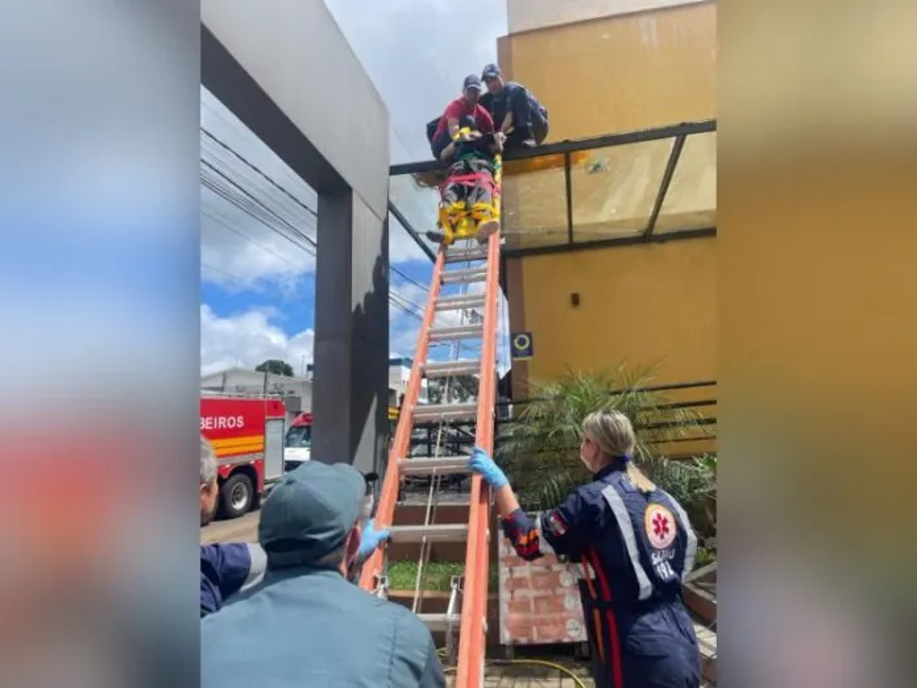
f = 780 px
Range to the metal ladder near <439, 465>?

16 feet

